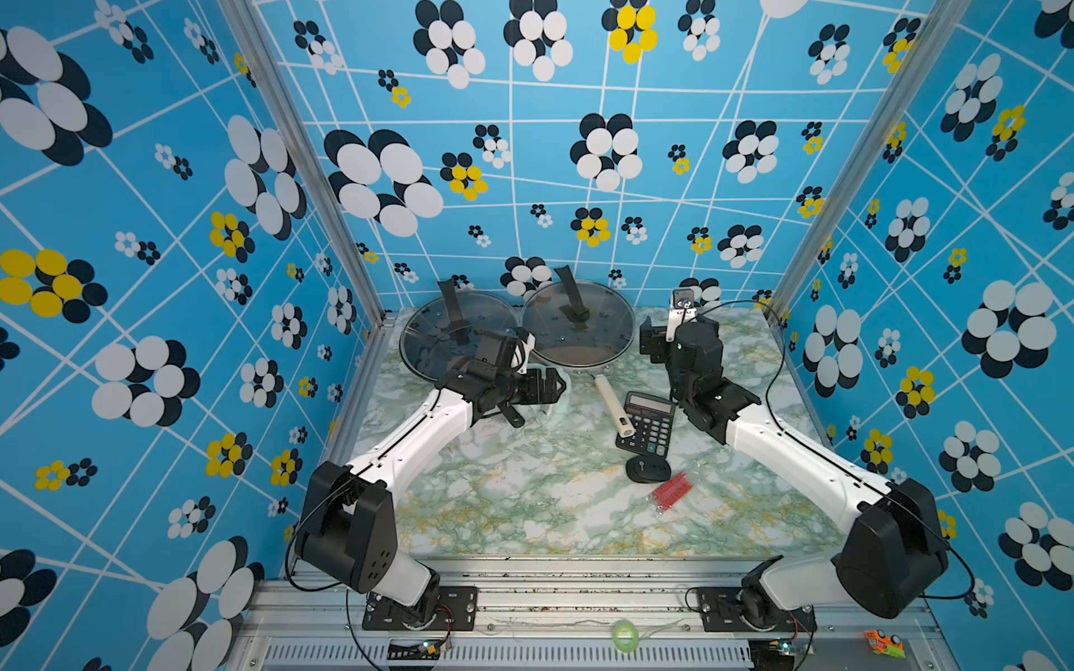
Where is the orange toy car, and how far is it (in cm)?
(879, 642), 69.9 cm
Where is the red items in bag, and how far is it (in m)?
(672, 492), 0.884 m
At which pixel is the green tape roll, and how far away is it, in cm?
(626, 636), 72.7 cm
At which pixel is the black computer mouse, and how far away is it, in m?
(639, 469), 0.895 m
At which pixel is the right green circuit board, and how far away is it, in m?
(766, 653), 0.712 m
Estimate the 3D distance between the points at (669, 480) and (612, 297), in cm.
52.8
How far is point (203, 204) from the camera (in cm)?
65.9
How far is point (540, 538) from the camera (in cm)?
83.6
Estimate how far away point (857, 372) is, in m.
0.93
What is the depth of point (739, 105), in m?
0.83
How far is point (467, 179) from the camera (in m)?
0.95
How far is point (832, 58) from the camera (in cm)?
76.7
